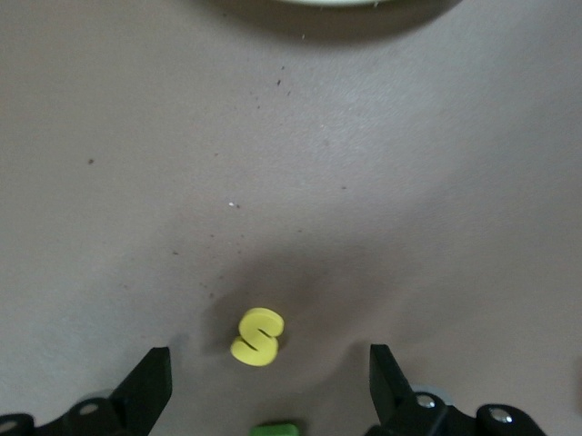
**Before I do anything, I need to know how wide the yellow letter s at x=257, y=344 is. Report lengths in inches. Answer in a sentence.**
It measures about 0.7in.

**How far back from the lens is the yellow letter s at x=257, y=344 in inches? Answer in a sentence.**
It's 6.4in away.

